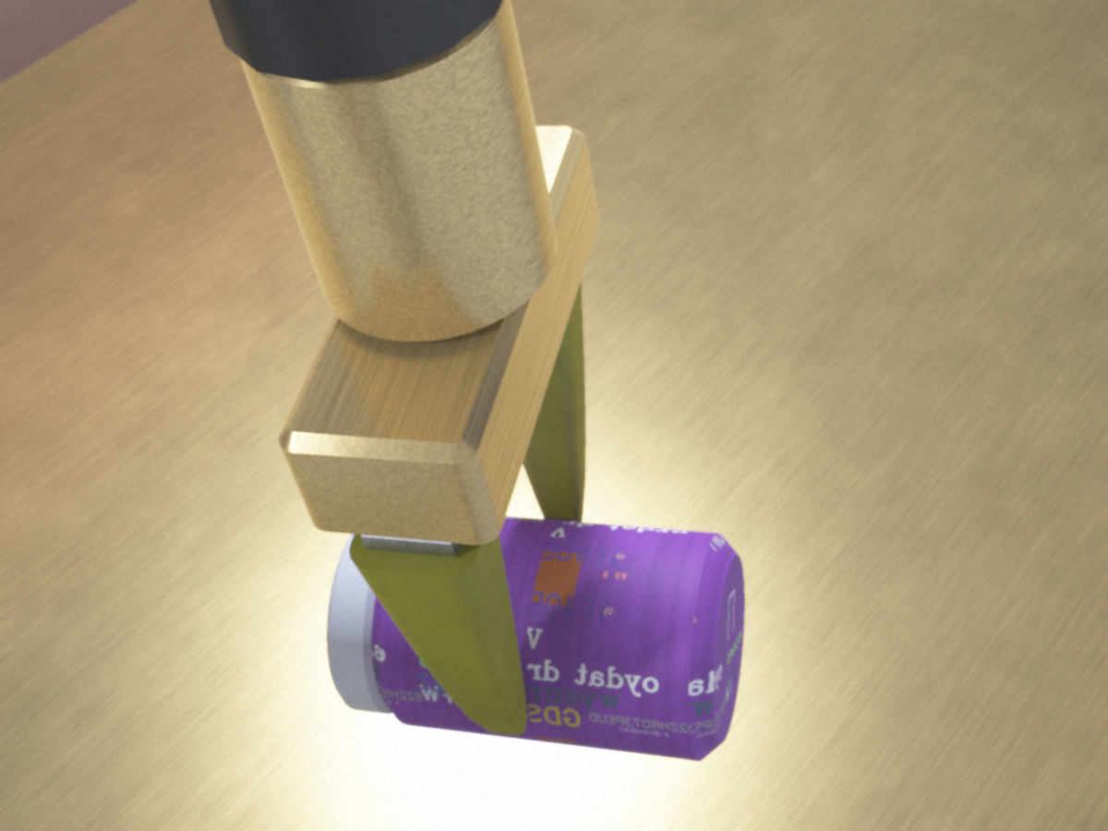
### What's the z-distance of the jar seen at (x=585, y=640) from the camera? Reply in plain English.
It's 18 in away.

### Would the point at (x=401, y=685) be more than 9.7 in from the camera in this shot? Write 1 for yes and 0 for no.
1

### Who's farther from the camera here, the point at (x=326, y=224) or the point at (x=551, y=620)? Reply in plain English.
the point at (x=551, y=620)

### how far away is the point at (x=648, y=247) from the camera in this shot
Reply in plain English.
It's about 31 in away.

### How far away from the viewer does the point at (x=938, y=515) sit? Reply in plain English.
The point at (x=938, y=515) sits about 27 in away.

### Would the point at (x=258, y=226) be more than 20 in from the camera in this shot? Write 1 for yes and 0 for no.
1

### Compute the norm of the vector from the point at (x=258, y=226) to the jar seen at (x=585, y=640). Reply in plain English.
Around 17 in, point to point.

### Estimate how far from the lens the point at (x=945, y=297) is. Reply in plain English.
31 in.

